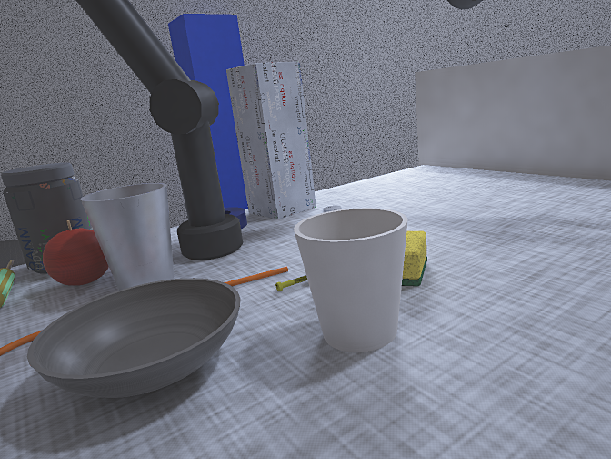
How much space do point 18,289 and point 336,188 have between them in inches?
18.99

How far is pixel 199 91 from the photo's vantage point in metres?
0.445

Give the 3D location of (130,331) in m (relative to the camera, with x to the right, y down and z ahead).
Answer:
(-0.126, 0.073, 0.325)

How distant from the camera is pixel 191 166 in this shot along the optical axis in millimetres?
467

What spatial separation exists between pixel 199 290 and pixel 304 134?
0.345 meters

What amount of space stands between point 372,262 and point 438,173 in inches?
23.40

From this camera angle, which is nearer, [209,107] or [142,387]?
[142,387]

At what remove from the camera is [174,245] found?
0.552 m

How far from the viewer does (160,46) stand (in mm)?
449

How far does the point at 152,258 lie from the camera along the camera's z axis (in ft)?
1.357

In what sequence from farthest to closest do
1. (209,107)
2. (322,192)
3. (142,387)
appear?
(322,192) > (209,107) > (142,387)

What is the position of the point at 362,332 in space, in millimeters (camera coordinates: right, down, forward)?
(35, 64, 271)

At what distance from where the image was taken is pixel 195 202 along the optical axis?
18.85 inches

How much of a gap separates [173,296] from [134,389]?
10.8cm

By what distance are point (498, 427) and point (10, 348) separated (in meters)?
0.338

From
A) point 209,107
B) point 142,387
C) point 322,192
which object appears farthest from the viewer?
point 322,192

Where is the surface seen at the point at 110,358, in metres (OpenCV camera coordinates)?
(-0.130, 0.086, 0.303)

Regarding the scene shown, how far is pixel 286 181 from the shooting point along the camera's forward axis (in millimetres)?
613

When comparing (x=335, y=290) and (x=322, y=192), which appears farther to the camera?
(x=322, y=192)

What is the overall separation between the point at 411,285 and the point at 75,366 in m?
0.246

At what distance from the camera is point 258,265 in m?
0.449

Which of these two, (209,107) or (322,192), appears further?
(322,192)

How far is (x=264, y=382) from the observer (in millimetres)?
261
